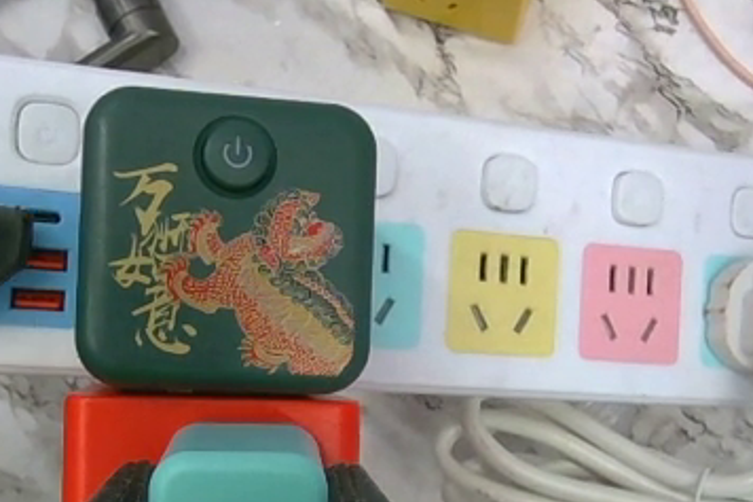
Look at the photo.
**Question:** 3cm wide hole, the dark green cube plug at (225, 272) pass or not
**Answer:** Nope.

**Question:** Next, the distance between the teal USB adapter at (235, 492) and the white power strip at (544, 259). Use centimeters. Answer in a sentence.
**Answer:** The straight-line distance between the teal USB adapter at (235, 492) and the white power strip at (544, 259) is 13.4cm.

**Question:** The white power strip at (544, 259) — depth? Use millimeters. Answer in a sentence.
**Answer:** Measured from the camera, the white power strip at (544, 259) is 219mm away.

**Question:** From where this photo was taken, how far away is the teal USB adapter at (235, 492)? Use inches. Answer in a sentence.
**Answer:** Relative to the camera, the teal USB adapter at (235, 492) sits at a depth of 4.7in.

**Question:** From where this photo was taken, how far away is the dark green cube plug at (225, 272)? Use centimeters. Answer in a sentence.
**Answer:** The dark green cube plug at (225, 272) sits 15.4cm from the camera.

